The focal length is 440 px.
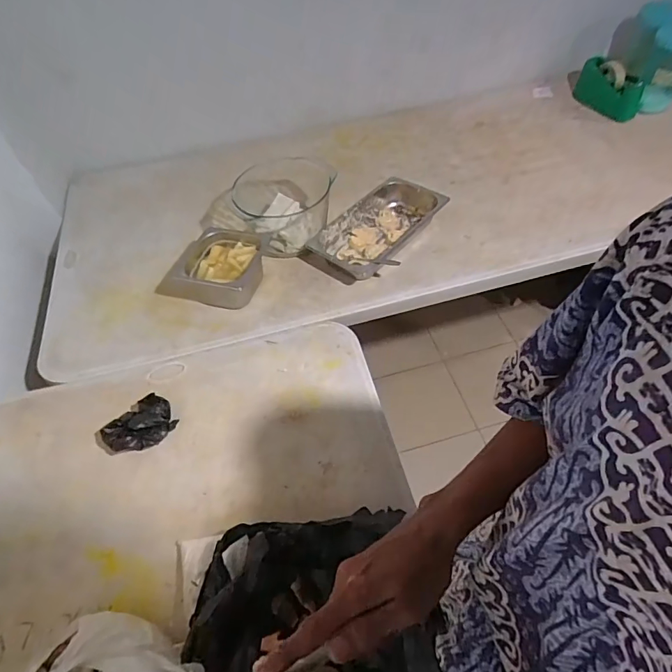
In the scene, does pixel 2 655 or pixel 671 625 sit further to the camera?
pixel 2 655

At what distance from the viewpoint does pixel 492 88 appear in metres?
1.12

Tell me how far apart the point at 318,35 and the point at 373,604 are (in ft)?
2.90

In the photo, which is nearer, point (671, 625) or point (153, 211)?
point (671, 625)

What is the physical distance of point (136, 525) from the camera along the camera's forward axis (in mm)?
699

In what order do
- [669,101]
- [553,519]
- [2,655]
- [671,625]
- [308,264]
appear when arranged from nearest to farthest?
[671,625] → [553,519] → [2,655] → [308,264] → [669,101]

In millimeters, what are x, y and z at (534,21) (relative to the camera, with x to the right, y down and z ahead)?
(418, -663, 923)

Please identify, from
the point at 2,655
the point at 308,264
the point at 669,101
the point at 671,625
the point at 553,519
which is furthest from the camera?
the point at 669,101

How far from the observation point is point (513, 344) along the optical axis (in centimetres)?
159.5

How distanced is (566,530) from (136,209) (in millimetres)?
1075

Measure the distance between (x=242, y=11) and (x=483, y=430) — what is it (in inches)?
50.69

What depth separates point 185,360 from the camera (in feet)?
2.81

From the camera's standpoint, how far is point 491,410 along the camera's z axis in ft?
4.82

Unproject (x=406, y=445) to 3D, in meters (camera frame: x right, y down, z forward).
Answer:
(0.232, 0.358, 1.440)

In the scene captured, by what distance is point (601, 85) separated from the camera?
43.61 inches

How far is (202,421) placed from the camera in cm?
78.7

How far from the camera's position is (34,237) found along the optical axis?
3.445 ft

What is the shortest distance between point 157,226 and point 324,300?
46.3 cm

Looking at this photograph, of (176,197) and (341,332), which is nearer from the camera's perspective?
(341,332)

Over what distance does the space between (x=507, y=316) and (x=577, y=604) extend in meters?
1.46

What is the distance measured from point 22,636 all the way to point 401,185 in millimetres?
1074

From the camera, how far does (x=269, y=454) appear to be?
0.75 meters

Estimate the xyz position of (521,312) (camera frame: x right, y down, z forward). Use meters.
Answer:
(0.687, -0.086, 1.621)
